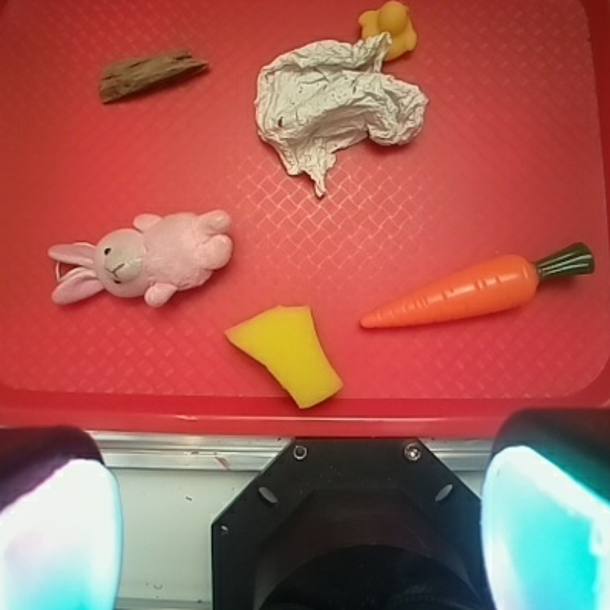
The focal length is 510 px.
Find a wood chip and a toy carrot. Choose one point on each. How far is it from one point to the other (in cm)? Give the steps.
Wood chip: pixel (150, 74), depth ≈ 29.2 cm
Toy carrot: pixel (471, 293), depth ≈ 26.6 cm
Offset in the image plane ≈ 21.8 cm
Depth offset = 29.2 - 26.6 = 2.6 cm
Total distance = √(offset in the image plane² + depth offset²) = √(21.8² + 2.6²) = 22.0 cm
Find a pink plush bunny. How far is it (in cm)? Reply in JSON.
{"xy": [138, 255], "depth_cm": 26.3}
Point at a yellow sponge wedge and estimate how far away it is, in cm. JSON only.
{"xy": [285, 353], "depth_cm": 26.4}
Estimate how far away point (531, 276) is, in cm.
26.5
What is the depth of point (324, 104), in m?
0.268
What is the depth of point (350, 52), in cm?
28.2
